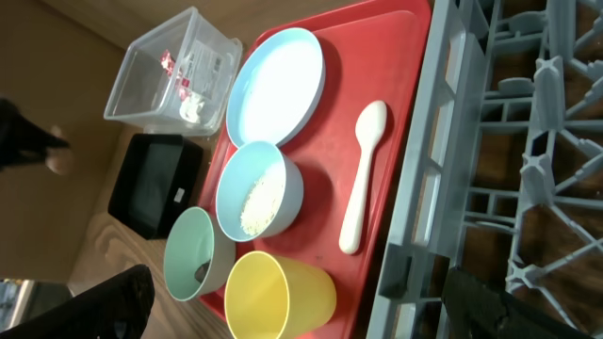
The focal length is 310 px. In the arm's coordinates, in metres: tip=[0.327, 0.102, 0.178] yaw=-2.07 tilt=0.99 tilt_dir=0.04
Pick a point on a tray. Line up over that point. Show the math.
Tray: at (396, 113)
Spot straight below the gripper: (424, 284)
Offset right in the image ≈ -0.024 m
Offset up in the image ≈ 0.160 m
Image right, in the arm's axes = (cos(yaw), sin(yaw)) = (cos(-2.07), sin(-2.07)) = (-0.479, -0.878)
Image up, in the arm's axes = (-sin(yaw), cos(yaw)) = (0.878, -0.479)
Move = offset right · image right + offset up · image up = -0.024 · (-0.479, -0.878) + 0.160 · (0.878, -0.479) = (0.152, -0.056) m
New position = tip + move = (0.327, 0.102) + (0.152, -0.056) = (0.479, 0.046) m
Distance to move = √(0.152² + (-0.056)²) = 0.162 m
Lined up before moving (within 0.02 m)? 0.162 ≥ 0.02, so no
